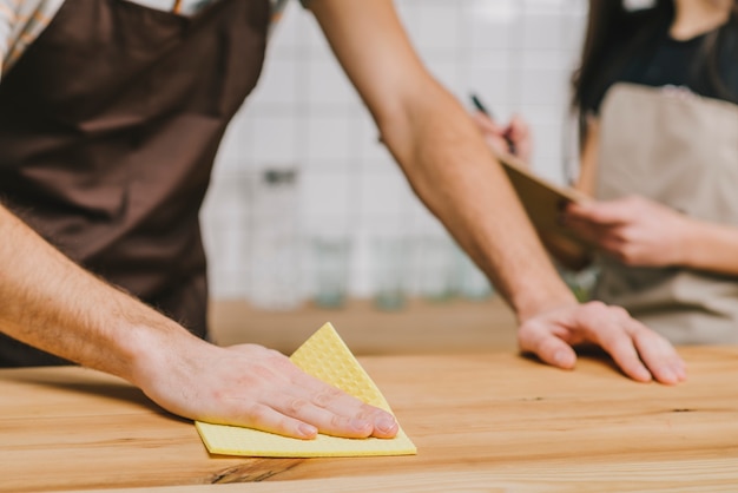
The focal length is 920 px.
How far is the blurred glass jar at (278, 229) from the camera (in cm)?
227.3
